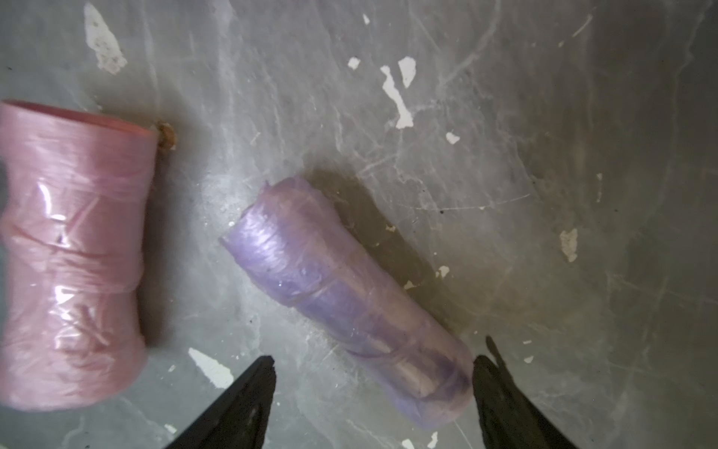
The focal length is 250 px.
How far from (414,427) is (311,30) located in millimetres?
188

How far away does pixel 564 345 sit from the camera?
0.130 metres

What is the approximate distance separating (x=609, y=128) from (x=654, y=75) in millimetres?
25

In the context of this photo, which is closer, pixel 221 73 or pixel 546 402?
pixel 221 73

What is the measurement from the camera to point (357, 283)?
0.093 meters

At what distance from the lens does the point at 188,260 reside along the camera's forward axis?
119 mm

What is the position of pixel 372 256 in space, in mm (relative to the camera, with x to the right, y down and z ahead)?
(4, 13, 120)

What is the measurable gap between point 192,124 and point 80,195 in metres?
0.044

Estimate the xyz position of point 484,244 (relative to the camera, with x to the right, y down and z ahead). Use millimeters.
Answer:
(56, 8, 119)

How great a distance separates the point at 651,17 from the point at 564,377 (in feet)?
0.517

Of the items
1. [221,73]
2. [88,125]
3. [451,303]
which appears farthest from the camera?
[451,303]

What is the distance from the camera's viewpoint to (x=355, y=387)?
0.134m

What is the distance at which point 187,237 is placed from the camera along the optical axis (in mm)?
117

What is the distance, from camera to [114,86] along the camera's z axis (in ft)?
0.341

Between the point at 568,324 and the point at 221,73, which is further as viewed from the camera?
the point at 568,324

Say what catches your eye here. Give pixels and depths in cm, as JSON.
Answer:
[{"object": "pink roll", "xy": [73, 252], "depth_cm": 8.5}, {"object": "purple roll", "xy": [334, 280], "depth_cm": 9.0}]

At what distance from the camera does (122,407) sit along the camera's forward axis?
13.6 centimetres

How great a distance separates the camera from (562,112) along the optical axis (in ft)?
0.352
